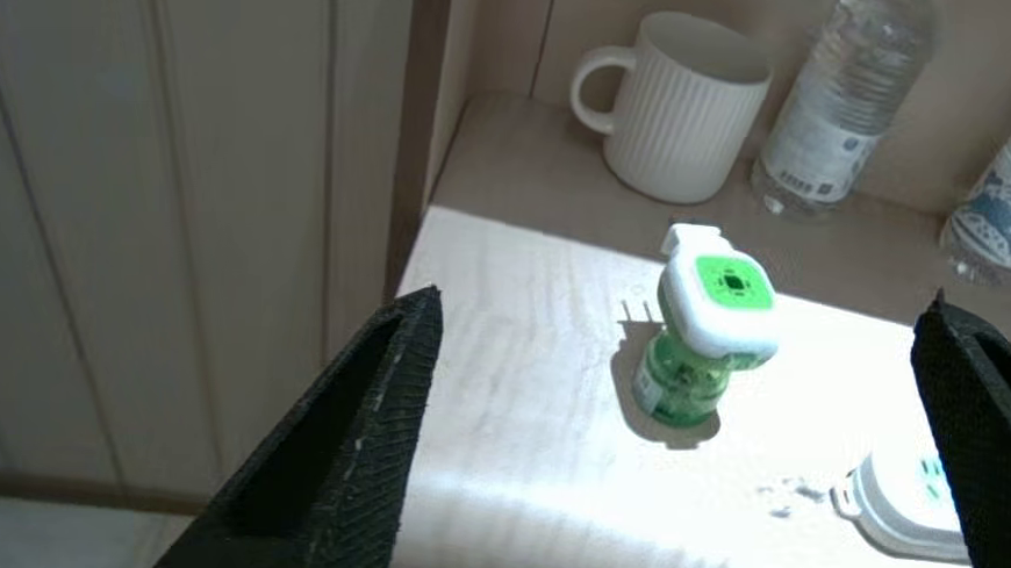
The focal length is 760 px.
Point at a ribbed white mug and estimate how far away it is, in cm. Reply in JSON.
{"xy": [676, 124], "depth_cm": 46.3}
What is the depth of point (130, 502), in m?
0.996
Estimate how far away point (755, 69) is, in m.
0.492
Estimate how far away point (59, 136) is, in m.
0.600
